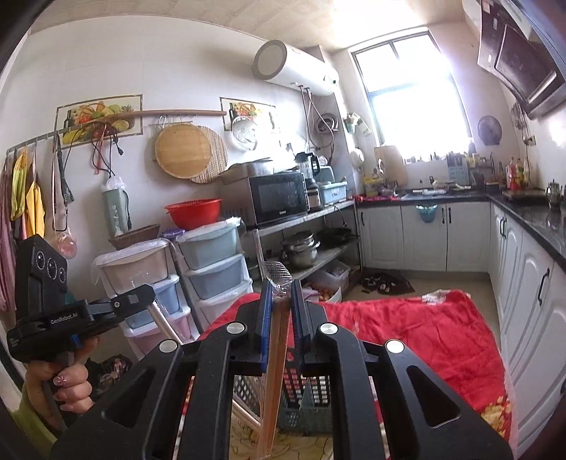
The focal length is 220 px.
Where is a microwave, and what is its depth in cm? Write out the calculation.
Location: (264, 200)
Edge pixels: (261, 176), (267, 224)
Size in the image = √((267 - 261)² + (224 - 176)²) = 48 px
True size ≈ 26.7 cm
Distance = focal length × true size / size in the image = 220 × 26.7 / 48 = 122.4 cm
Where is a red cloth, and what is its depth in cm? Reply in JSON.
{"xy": [449, 334], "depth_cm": 34.5}
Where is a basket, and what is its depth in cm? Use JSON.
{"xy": [150, 232], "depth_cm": 82.6}
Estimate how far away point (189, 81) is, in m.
1.151
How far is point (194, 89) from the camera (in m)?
1.185
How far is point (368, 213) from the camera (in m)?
1.841
